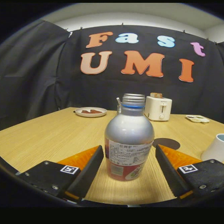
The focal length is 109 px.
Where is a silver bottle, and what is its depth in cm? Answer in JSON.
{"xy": [129, 138], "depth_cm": 13.0}
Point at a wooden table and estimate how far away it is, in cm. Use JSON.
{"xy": [50, 135], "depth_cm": 30.7}
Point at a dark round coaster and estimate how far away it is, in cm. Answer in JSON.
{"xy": [167, 143], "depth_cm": 33.7}
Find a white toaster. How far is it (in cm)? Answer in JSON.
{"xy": [158, 108], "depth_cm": 58.8}
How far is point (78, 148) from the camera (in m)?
0.26
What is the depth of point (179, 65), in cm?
82.3
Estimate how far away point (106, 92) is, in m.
0.93
